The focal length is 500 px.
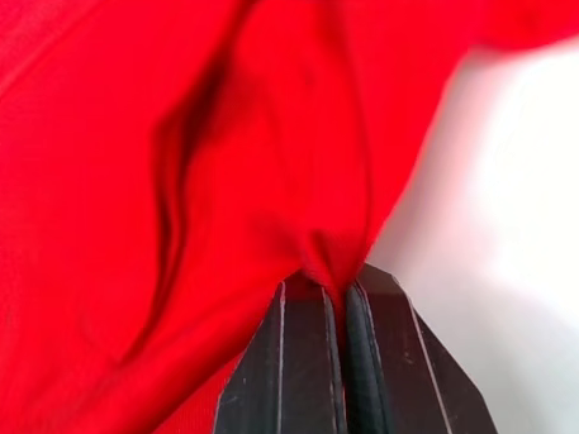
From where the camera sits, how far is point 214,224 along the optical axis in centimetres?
11.7

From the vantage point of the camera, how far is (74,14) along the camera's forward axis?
0.535 feet

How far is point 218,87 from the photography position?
119mm

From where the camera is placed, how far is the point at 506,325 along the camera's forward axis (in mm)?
87

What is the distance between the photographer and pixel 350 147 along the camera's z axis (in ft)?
0.289

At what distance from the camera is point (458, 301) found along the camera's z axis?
0.297 ft

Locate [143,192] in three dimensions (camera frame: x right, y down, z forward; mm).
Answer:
(-39, -6, 133)

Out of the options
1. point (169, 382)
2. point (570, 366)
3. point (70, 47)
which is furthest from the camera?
point (70, 47)

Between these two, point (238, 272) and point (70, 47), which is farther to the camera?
point (70, 47)

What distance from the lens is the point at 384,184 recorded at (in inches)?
3.50

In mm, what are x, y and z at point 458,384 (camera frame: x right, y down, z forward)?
(22, 22, 63)

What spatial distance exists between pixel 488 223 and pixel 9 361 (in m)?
0.149

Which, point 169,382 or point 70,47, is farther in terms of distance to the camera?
point 70,47

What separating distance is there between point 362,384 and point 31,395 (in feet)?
0.401

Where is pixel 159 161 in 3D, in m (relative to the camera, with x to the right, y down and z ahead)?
(-0.034, -0.014, 0.130)

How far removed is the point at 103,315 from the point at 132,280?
1.4cm

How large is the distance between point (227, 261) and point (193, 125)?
0.118 ft

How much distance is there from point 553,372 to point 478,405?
0.100 ft

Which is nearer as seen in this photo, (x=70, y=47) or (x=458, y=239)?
(x=458, y=239)

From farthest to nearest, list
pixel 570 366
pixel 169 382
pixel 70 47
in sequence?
pixel 70 47, pixel 169 382, pixel 570 366

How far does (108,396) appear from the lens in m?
0.125

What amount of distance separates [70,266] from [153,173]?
4.1 cm

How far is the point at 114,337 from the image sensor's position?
0.424ft
